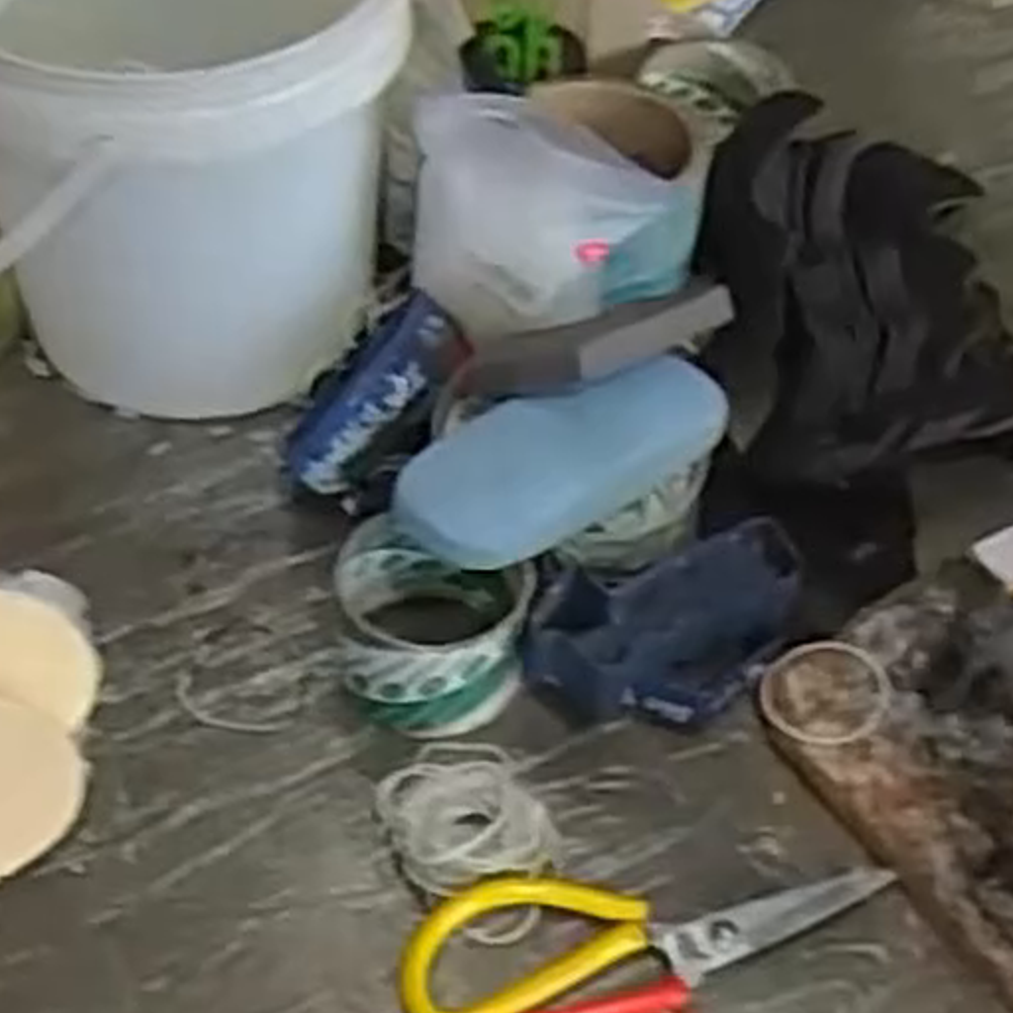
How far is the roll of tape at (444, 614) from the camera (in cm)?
65.7
